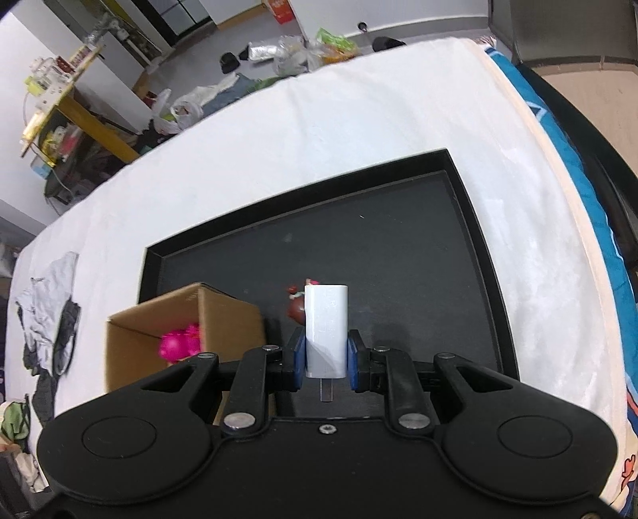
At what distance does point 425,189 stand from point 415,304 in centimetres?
12.1

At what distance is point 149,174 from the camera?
49.4 cm

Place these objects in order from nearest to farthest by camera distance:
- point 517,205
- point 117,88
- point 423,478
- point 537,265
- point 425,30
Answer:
1. point 423,478
2. point 537,265
3. point 517,205
4. point 425,30
5. point 117,88

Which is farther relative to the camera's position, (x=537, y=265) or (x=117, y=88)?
(x=117, y=88)

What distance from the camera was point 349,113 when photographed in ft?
1.198

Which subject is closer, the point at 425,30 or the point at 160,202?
the point at 160,202

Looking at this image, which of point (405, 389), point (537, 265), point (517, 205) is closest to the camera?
point (405, 389)

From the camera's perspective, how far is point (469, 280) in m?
0.247

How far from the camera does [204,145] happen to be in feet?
1.483

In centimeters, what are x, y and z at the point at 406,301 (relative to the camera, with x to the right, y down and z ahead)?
(7.0, 3.3, 26.1)

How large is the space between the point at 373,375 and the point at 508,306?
0.642 feet

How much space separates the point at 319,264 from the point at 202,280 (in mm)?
157

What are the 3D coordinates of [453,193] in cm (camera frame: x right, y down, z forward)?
(12.8, -7.3, 28.0)

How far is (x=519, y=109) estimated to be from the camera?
273 mm

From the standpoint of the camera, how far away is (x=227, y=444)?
0.162ft

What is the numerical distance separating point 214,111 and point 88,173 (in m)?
0.751

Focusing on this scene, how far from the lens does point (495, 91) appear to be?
294 mm

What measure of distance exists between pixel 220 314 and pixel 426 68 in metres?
0.413

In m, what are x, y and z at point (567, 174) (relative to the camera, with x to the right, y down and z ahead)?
(0.253, -0.095, 0.230)

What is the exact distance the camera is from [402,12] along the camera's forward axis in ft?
3.126

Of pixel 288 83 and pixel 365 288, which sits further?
pixel 288 83

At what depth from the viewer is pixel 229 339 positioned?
0.217m

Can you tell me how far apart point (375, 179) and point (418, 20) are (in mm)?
1290
